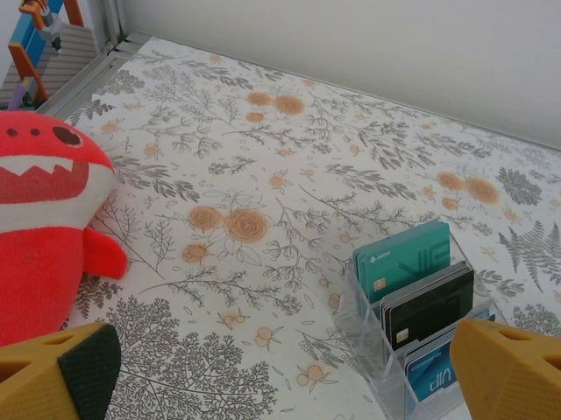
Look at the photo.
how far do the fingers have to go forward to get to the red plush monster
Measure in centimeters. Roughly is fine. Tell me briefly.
13 cm in the pointing direction.

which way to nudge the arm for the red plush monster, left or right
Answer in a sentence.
That's left.

